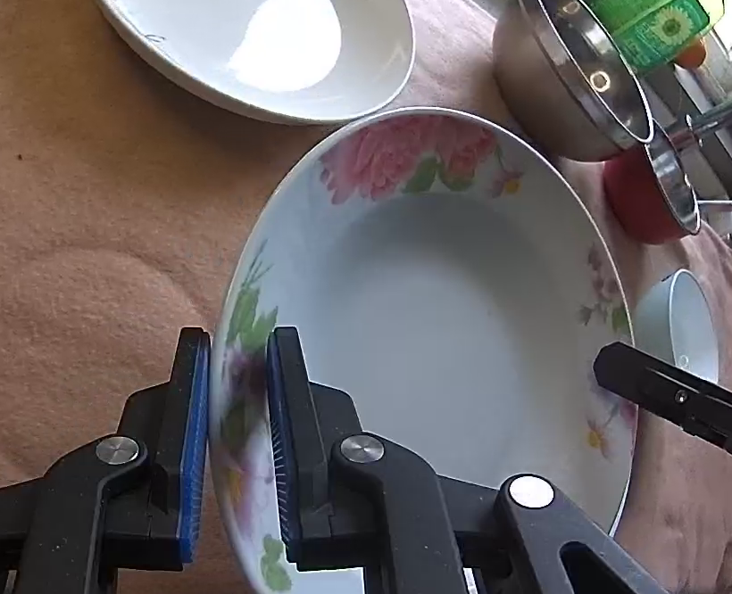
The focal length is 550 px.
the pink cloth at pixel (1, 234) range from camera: 15.2 cm.
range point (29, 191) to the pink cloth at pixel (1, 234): 1.9 cm.
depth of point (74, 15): 18.2 cm.
